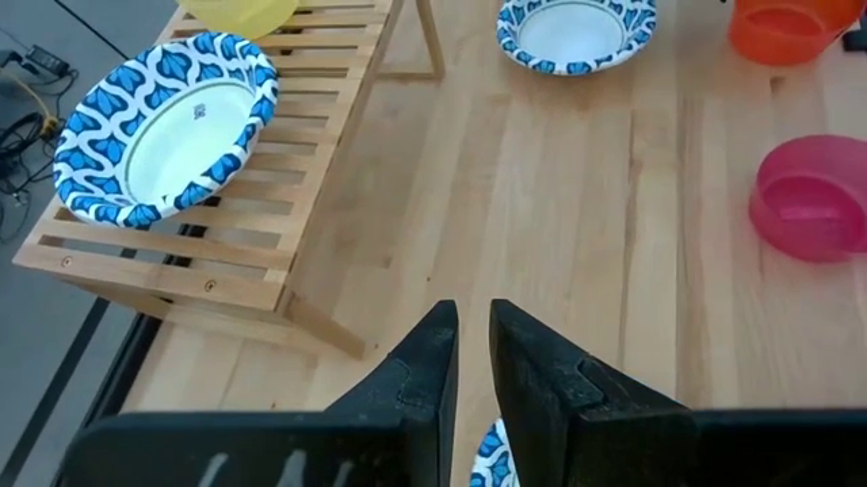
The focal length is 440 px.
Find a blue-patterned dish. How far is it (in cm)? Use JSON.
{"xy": [167, 122], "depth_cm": 39.1}
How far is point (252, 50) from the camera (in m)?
0.349
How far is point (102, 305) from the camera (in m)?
1.573
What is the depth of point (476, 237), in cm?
47.0
